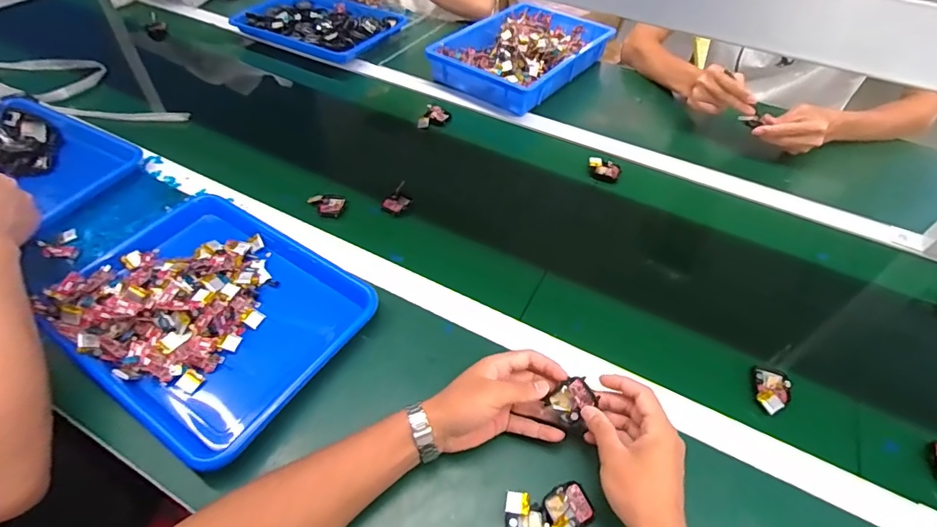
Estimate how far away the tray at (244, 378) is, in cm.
56.4
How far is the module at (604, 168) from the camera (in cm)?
77.6
